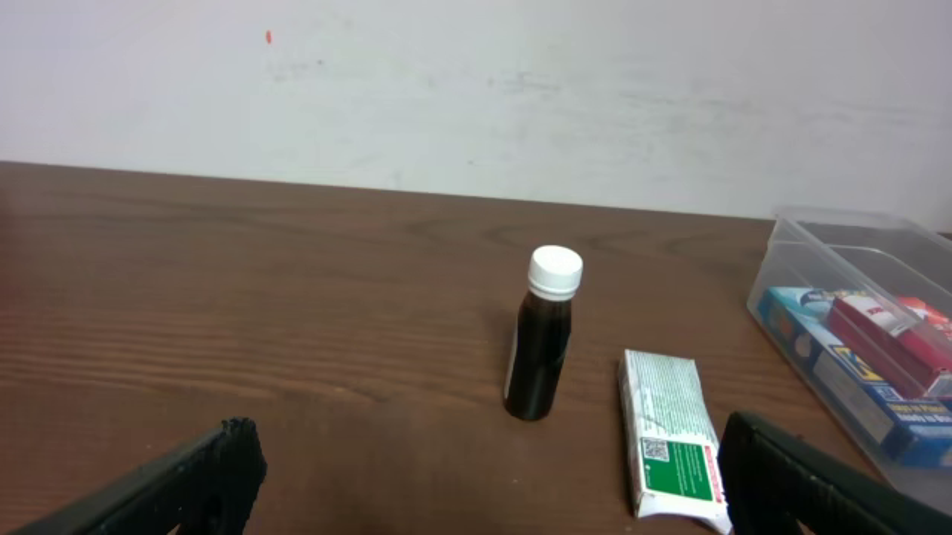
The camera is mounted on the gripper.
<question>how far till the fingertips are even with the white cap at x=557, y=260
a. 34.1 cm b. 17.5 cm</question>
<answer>b</answer>
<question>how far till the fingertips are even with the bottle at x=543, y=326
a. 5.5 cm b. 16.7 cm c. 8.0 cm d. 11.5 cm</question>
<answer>b</answer>
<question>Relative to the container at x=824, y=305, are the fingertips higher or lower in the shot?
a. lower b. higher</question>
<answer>a</answer>
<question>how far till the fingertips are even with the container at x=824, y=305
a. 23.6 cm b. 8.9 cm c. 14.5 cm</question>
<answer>a</answer>
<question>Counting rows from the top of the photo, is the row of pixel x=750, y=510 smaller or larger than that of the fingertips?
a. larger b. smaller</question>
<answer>a</answer>
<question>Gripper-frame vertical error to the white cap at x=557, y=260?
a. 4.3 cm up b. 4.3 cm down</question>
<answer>b</answer>
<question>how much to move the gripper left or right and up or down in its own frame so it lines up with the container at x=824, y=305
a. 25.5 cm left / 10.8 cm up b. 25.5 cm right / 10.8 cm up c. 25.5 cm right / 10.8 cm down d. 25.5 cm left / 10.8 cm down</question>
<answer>c</answer>
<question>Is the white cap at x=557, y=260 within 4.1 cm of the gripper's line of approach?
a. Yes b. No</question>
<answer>b</answer>
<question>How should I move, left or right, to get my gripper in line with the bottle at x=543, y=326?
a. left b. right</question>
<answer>b</answer>
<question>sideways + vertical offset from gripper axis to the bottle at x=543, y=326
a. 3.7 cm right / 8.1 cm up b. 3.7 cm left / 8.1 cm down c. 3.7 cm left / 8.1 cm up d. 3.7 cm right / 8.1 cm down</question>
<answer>d</answer>
